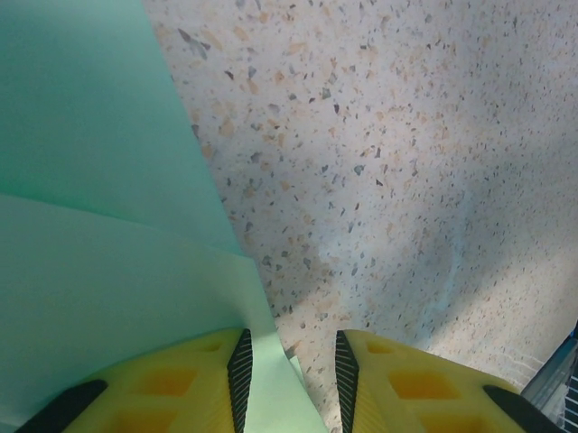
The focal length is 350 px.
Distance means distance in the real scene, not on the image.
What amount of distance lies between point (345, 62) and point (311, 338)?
0.084 meters

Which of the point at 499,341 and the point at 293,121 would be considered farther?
the point at 499,341

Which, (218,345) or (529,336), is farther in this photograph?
(529,336)

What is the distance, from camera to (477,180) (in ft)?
0.543

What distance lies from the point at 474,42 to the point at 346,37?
73 millimetres

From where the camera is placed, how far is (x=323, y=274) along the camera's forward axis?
0.110m

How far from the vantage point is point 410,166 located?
0.127 m

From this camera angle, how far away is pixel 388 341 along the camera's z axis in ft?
0.261

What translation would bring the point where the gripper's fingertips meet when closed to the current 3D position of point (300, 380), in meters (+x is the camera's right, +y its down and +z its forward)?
(0.002, 0.020, 0.023)

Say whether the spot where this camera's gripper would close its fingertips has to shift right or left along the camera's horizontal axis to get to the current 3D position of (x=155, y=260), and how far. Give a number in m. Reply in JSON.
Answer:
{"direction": "left", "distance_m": 0.028}

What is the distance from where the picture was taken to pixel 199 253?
0.078 meters

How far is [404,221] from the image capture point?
0.436ft

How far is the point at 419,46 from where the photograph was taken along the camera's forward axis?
114 mm

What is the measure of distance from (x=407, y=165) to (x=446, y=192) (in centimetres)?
3.5

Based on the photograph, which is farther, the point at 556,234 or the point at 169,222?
the point at 556,234

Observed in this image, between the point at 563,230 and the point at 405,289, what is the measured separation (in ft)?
0.791

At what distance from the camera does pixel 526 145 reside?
19.6 centimetres

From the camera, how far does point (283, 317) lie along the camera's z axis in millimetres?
103

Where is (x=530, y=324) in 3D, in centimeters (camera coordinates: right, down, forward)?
(21.2, 9.5, 30.6)

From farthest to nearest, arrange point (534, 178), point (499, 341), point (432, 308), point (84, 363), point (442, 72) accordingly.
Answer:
1. point (499, 341)
2. point (534, 178)
3. point (432, 308)
4. point (442, 72)
5. point (84, 363)

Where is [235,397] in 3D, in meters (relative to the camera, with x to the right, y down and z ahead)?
(-0.011, 0.039, 0.074)

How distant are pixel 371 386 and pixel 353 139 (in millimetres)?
68

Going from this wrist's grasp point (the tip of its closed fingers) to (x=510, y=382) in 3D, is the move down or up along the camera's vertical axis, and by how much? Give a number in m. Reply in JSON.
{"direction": "down", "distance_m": 0.115}

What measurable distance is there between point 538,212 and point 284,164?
0.231m

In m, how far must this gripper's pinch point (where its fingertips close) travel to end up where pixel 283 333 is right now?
0.012

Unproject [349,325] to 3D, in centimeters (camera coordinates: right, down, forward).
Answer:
(2.2, 3.9, 12.6)

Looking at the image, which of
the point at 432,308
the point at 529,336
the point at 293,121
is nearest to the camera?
the point at 293,121
